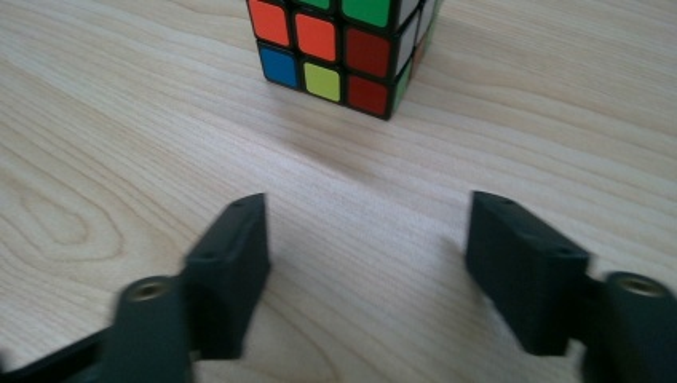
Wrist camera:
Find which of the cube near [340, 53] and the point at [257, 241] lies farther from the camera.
I think the cube near [340, 53].
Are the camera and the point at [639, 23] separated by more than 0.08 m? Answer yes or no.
yes
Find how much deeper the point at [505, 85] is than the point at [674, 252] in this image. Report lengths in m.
The point at [505, 85] sits 0.034 m further back.
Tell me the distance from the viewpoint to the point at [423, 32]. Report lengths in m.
About 0.132 m.
